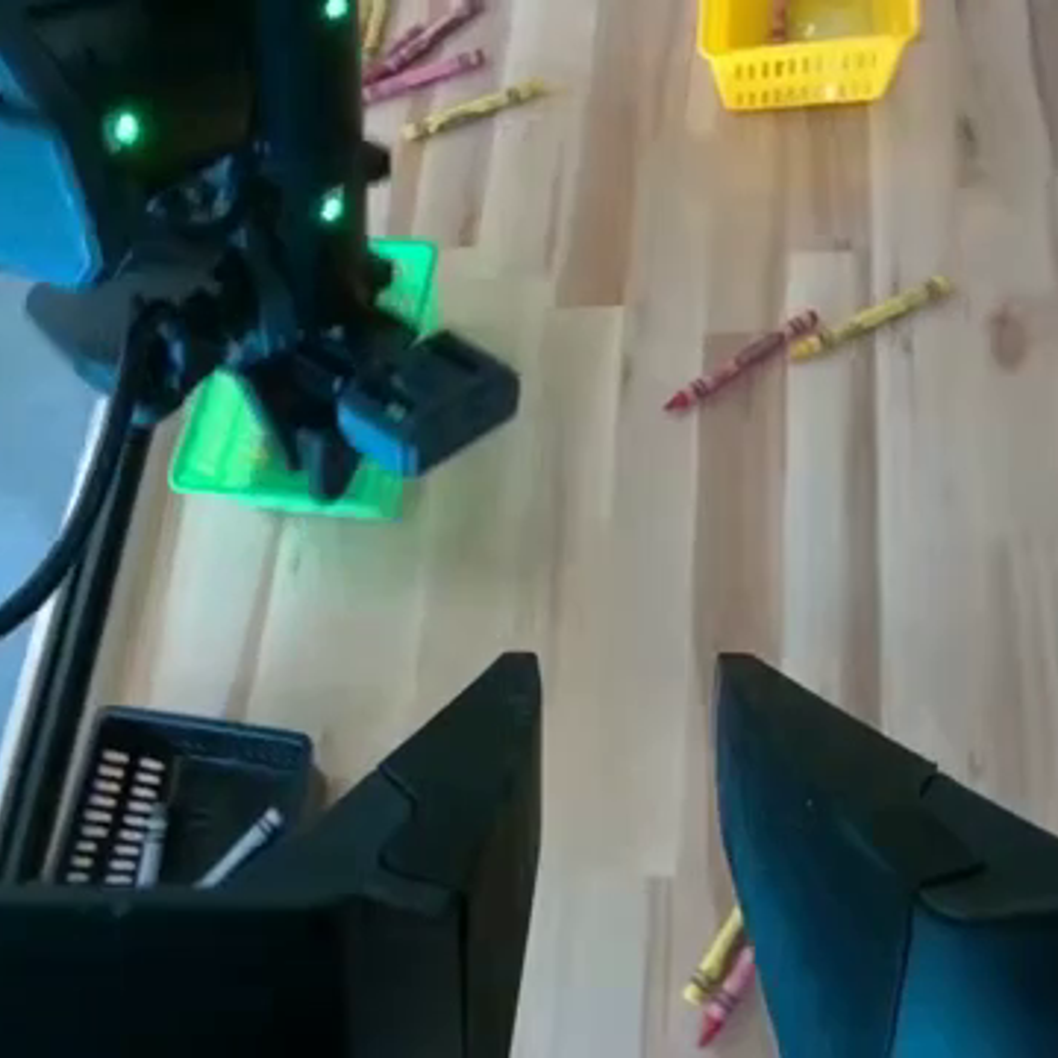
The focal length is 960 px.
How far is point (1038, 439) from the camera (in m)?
0.454
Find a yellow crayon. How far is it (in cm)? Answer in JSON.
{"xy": [938, 289], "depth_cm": 49.0}
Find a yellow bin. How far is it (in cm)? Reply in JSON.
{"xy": [833, 60], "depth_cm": 50.3}
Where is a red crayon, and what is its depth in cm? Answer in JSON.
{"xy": [736, 985], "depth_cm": 39.9}
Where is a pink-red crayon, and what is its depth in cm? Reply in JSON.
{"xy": [800, 324], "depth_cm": 49.8}
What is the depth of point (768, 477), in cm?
47.6
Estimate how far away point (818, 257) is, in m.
0.514
